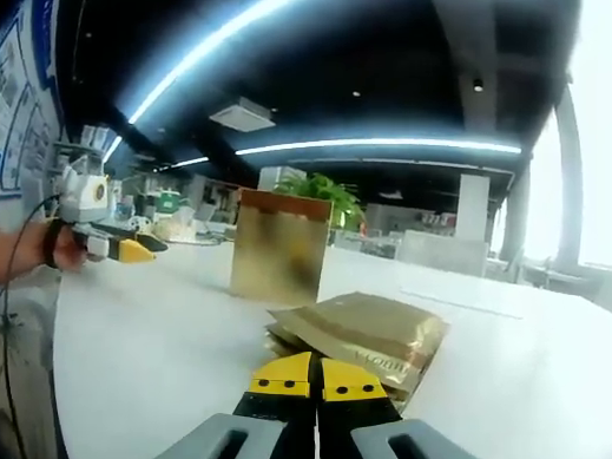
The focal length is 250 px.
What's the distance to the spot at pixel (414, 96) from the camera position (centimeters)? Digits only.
281
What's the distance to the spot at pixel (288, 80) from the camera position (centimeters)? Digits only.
301
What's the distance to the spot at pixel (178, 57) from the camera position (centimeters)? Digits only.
238
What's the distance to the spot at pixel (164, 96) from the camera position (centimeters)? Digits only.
338
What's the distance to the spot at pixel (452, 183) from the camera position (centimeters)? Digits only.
515
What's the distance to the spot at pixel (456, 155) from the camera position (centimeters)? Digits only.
413
